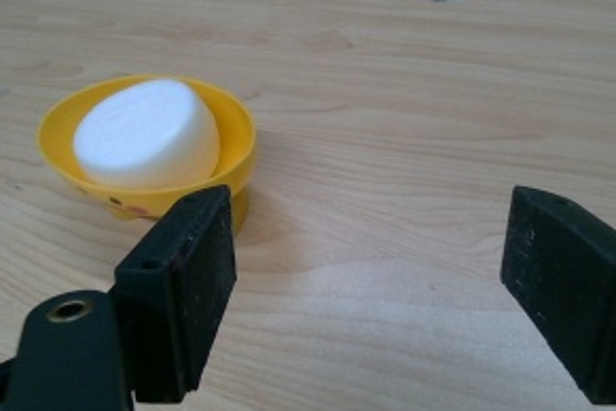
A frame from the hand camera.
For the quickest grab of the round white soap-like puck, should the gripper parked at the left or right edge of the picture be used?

left

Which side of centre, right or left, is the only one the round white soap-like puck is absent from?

right

